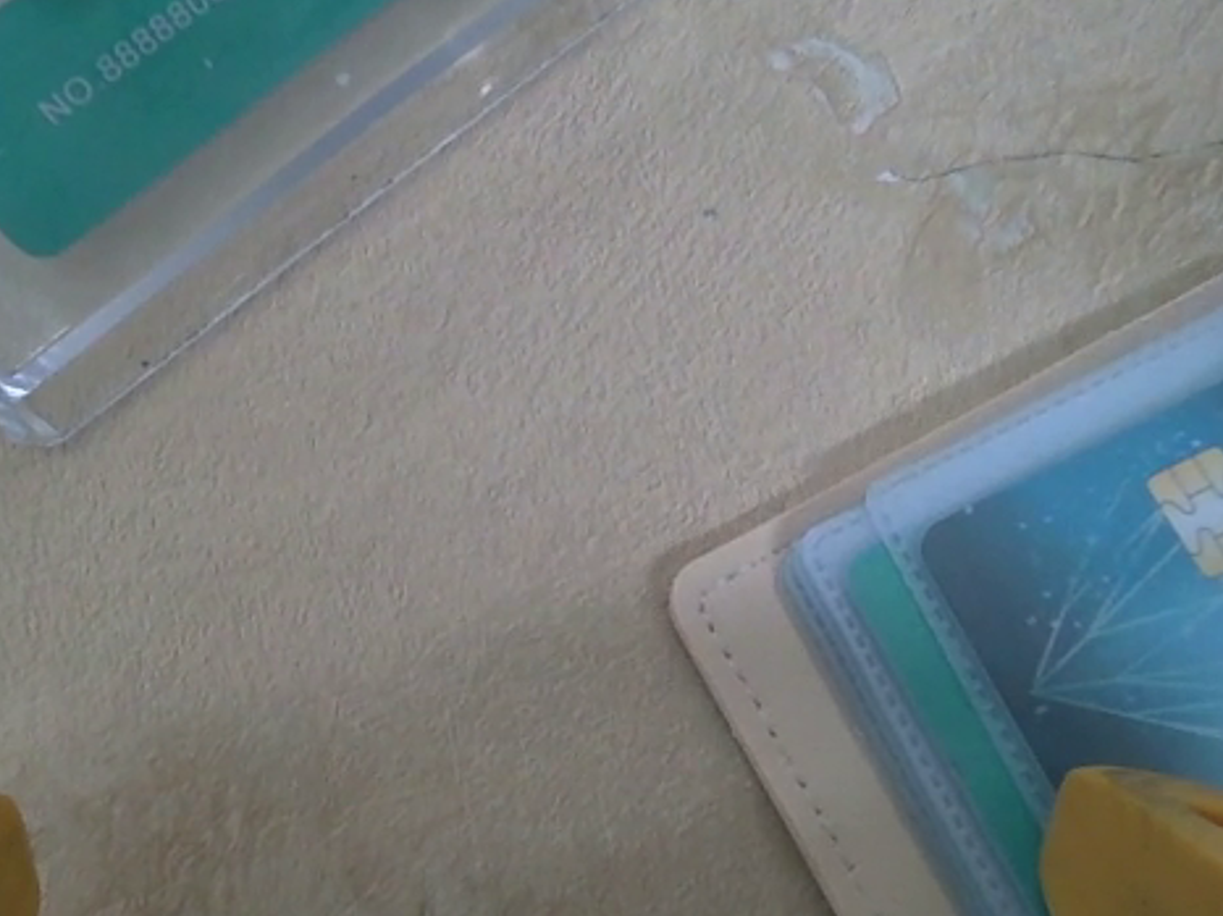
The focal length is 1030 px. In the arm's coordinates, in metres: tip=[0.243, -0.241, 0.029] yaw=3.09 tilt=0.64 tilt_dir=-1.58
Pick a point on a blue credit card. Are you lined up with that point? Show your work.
Blue credit card: at (1156, 597)
Where the gripper would land if lowered vertically: (532, 802)
Offset right in the picture ≈ 0.059 m
Offset up in the picture ≈ 0.021 m
Picture right, in the arm's axes = (cos(yaw), sin(yaw)) = (cos(3.09), sin(3.09)) = (-0.999, 0.052)
Picture up, in the arm's axes = (-sin(yaw), cos(yaw)) = (-0.052, -0.999)
Move = offset right × picture right + offset up × picture up = 0.059 × (-0.999, 0.052) + 0.021 × (-0.052, -0.999) = (-0.060, -0.018) m
New position = tip + move = (0.243, -0.241) + (-0.060, -0.018) = (0.183, -0.259) m
Length of the move = √((-0.060)² + (-0.018)²) = 0.063 m
Lined up (within 0.02 m)? 0.063 ≥ 0.02, so no
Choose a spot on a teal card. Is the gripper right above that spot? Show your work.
Teal card: at (53, 106)
Where the gripper would land if lowered vertically: (532, 802)
Offset right in the picture ≈ -0.048 m
Offset up in the picture ≈ 0.069 m
Picture right, in the arm's axes = (cos(yaw), sin(yaw)) = (cos(3.09), sin(3.09)) = (-0.999, 0.052)
Picture up, in the arm's axes = (-sin(yaw), cos(yaw)) = (-0.052, -0.999)
Move = offset right × picture right + offset up × picture up = -0.048 × (-0.999, 0.052) + 0.069 × (-0.052, -0.999) = (0.044, -0.071) m
New position = tip + move = (0.243, -0.241) + (0.044, -0.071) = (0.287, -0.312) m
Length of the move = √(0.044² + (-0.071)²) = 0.084 m
Lined up (within 0.02 m)? 0.084 ≥ 0.02, so no
